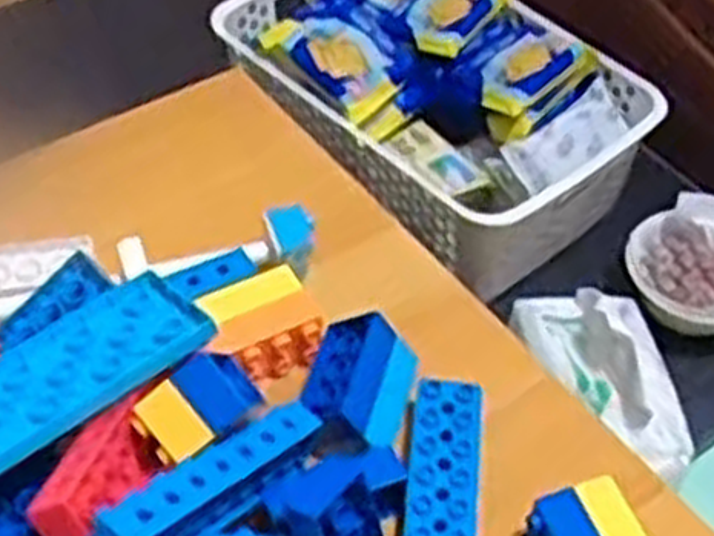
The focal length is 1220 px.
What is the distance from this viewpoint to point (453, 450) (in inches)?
22.53

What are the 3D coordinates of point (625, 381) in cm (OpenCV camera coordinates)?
(17.2, 7.3, 77.5)

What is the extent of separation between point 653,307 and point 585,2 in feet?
1.036

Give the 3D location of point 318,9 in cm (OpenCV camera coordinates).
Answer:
(-2.9, -19.6, 92.8)

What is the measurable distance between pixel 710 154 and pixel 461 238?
0.286m

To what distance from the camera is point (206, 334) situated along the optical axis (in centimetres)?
56.3

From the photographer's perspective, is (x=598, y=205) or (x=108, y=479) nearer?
(x=108, y=479)

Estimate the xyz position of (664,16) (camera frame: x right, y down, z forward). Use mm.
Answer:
(250, -205, 980)

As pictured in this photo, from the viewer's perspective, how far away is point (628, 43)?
3.393 ft

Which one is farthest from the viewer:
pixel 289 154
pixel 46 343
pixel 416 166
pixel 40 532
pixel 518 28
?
pixel 518 28

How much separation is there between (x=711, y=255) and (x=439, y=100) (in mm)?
240

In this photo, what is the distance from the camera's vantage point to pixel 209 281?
2.050ft

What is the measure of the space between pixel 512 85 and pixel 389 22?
0.391ft

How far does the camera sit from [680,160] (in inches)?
41.02

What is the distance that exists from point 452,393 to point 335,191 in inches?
6.85

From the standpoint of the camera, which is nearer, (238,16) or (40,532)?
(40,532)

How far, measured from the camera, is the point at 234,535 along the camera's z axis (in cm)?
52.9

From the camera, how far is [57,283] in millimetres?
613

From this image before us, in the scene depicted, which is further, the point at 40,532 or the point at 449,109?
the point at 449,109

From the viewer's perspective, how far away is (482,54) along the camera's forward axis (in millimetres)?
926

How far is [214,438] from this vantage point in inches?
20.47

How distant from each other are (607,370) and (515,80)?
9.07 inches

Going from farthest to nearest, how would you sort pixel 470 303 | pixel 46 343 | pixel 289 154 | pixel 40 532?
pixel 289 154 → pixel 470 303 → pixel 46 343 → pixel 40 532
